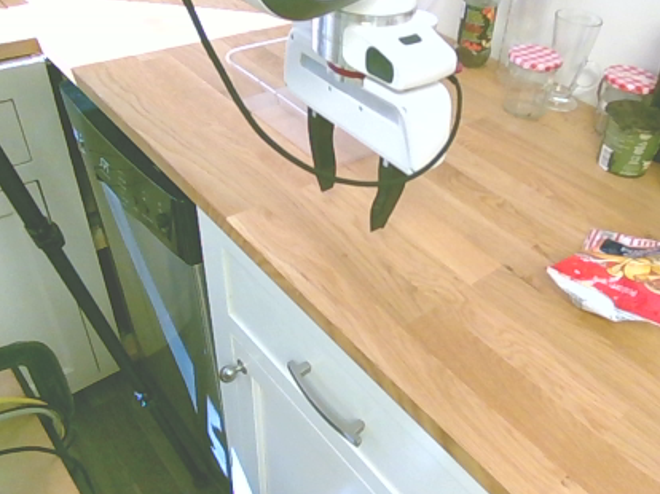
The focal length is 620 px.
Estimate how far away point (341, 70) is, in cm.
53.5
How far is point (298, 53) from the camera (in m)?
0.595
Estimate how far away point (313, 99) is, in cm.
60.4
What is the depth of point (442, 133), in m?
0.526
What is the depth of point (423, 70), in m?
0.489
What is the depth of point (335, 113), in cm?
58.5
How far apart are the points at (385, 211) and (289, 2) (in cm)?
24.7
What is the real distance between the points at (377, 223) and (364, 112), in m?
0.118
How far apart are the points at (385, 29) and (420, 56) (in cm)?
3.7
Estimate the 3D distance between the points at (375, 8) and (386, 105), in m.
0.082
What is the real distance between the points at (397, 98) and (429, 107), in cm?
2.7
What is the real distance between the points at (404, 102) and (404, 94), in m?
0.006
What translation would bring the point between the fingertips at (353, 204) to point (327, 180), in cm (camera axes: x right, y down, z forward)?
-2.9, -2.6, 1.4
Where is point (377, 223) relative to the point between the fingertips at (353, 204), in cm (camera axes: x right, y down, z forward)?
2.7, 2.0, -3.7
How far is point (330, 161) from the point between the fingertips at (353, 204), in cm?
5.2
